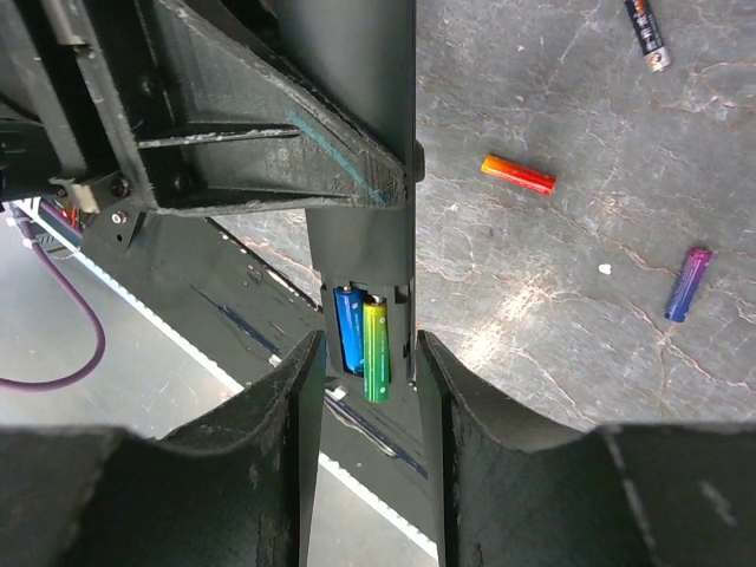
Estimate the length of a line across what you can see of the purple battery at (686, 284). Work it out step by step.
Physical size ≈ 4.3 cm
Edges: (672, 320), (702, 248)
Apparent size = sqrt((702 - 672)^2 + (320 - 248)^2) = 78 px
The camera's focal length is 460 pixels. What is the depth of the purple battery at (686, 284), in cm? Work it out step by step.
Distance from the camera = focal length * physical size / apparent size = 460 * 4.3 / 78 = 25.4 cm
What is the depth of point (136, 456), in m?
0.038
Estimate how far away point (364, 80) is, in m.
0.125
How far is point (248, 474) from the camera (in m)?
0.058
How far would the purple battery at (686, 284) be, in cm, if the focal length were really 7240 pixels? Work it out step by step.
Distance from the camera = focal length * physical size / apparent size = 7240 * 4.3 / 78 = 399.1 cm
